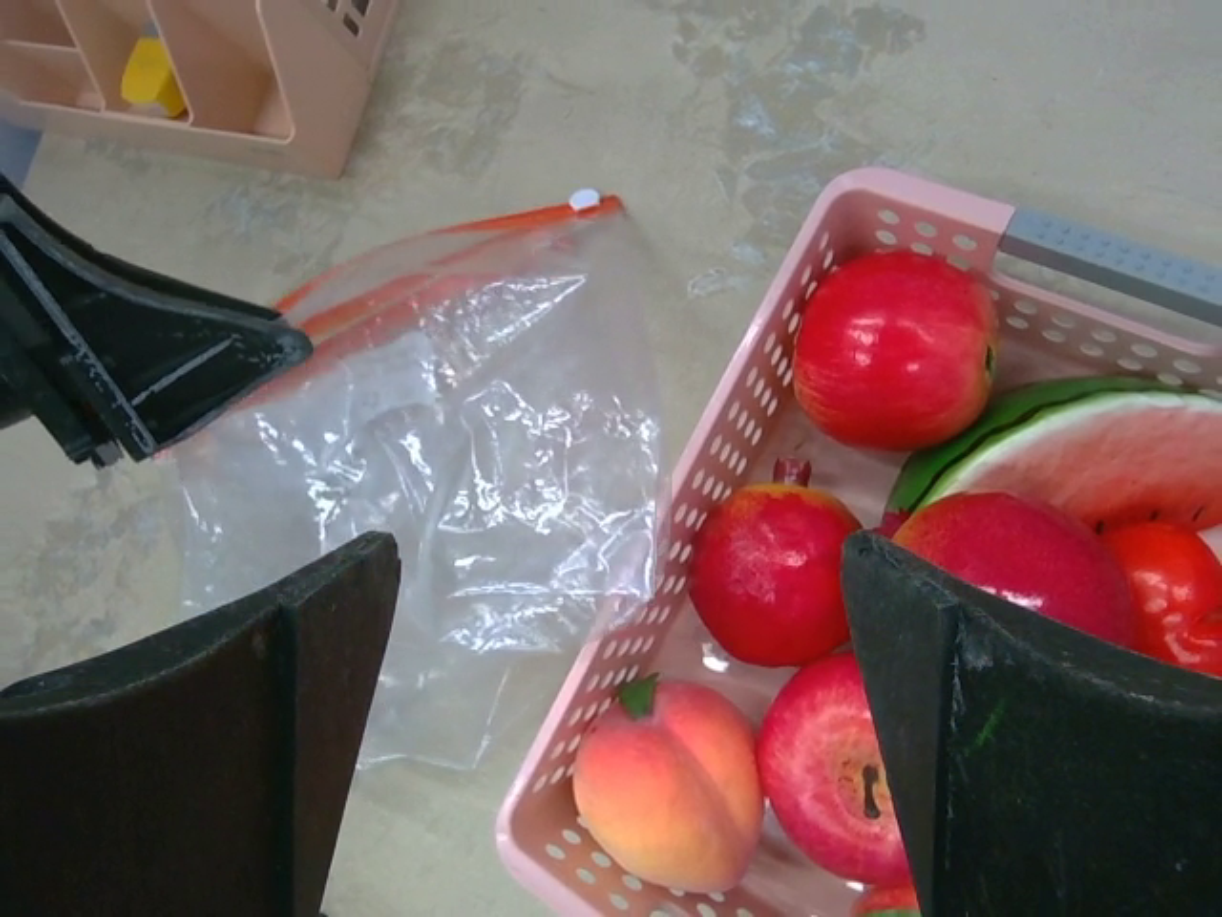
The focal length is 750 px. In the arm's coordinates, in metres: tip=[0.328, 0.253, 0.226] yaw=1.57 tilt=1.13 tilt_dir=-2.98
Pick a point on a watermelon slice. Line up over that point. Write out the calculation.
Watermelon slice: pixel (1114, 449)
Spot straight below the gripper: (745, 585)
Error right in the picture ≈ 0.129 m
Error up in the picture ≈ 0.044 m
Picture right, in the arm's axes = (cos(yaw), sin(yaw)) = (cos(1.57), sin(1.57)) = (0.001, 1.000)
Picture up, in the arm's axes = (-sin(yaw), cos(yaw)) = (-1.000, 0.001)
Move = error right × picture right + error up × picture up = 0.129 × (0.001, 1.000) + 0.044 × (-1.000, 0.001) = (-0.044, 0.129) m
New position = tip + move = (0.328, 0.253) + (-0.044, 0.129) = (0.284, 0.382) m
Length of the move = √((-0.044)² + 0.129²) = 0.136 m
Lined up already (within 0.02 m)? 0.136 ≥ 0.02, so no
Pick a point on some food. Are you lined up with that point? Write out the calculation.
Food: pixel (821, 759)
Spot straight below the gripper: (745, 585)
Error right in the picture ≈ 0.025 m
Error up in the picture ≈ -0.061 m
Picture right, in the arm's axes = (cos(yaw), sin(yaw)) = (cos(1.57), sin(1.57)) = (0.001, 1.000)
Picture up, in the arm's axes = (-sin(yaw), cos(yaw)) = (-1.000, 0.001)
Move = error right × picture right + error up × picture up = 0.025 × (0.001, 1.000) + (-0.061) × (-1.000, 0.001) = (0.061, 0.025) m
New position = tip + move = (0.328, 0.253) + (0.061, 0.025) = (0.389, 0.278) m
Length of the move = √(0.061² + 0.025²) = 0.066 m
Lined up (within 0.02 m)? 0.066 ≥ 0.02, so no
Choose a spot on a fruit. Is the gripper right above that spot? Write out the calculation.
Fruit: pixel (669, 793)
Spot straight below the gripper: (745, 585)
Error right in the picture ≈ -0.028 m
Error up in the picture ≈ -0.074 m
Picture right, in the arm's axes = (cos(yaw), sin(yaw)) = (cos(1.57), sin(1.57)) = (0.001, 1.000)
Picture up, in the arm's axes = (-sin(yaw), cos(yaw)) = (-1.000, 0.001)
Move = error right × picture right + error up × picture up = -0.028 × (0.001, 1.000) + (-0.074) × (-1.000, 0.001) = (0.074, -0.028) m
New position = tip + move = (0.328, 0.253) + (0.074, -0.028) = (0.402, 0.225) m
Length of the move = √(0.074² + (-0.028)²) = 0.079 m
Lined up (within 0.02 m)? 0.079 ≥ 0.02, so no
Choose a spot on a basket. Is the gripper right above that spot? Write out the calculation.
Basket: pixel (875, 209)
Spot straight below the gripper: (745, 585)
Error right in the picture ≈ 0.056 m
Error up in the picture ≈ 0.137 m
Picture right, in the arm's axes = (cos(yaw), sin(yaw)) = (cos(1.57), sin(1.57)) = (0.001, 1.000)
Picture up, in the arm's axes = (-sin(yaw), cos(yaw)) = (-1.000, 0.001)
Move = error right × picture right + error up × picture up = 0.056 × (0.001, 1.000) + 0.137 × (-1.000, 0.001) = (-0.137, 0.056) m
New position = tip + move = (0.328, 0.253) + (-0.137, 0.056) = (0.191, 0.309) m
Length of the move = √((-0.137)² + 0.056²) = 0.148 m
Lined up (within 0.02 m)? 0.148 ≥ 0.02, so no
